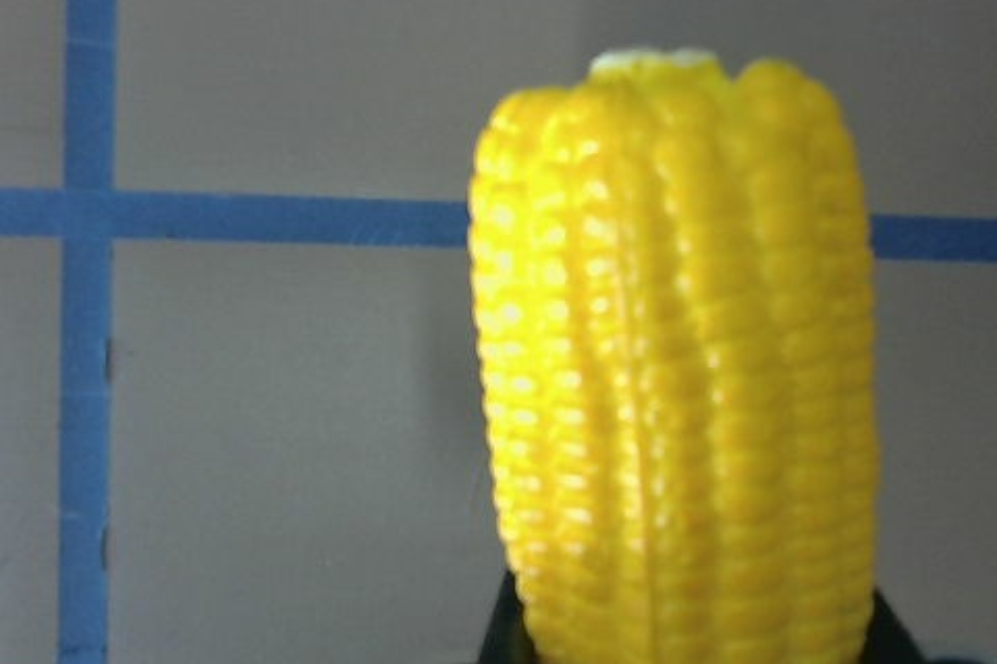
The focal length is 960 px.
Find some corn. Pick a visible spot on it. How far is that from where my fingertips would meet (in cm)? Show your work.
Where the fingertips would meet: at (678, 599), depth ≈ 16.0 cm
Corn: at (669, 235), depth ≈ 10.5 cm
Ahead = object depth - fingertip depth = 10.5 - 16.0 = -5.5 cm
Right of the fingertips ≈ -0.5 cm
Down from the fingertips ≈ -6.0 cm
Total distance = √(ahead² + right² + down²) = √((-5.5)² + (-0.5)² + (-6.0)²) = 8.2 cm
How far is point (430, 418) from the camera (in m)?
0.199
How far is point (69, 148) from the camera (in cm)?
19.0
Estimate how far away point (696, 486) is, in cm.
10.6
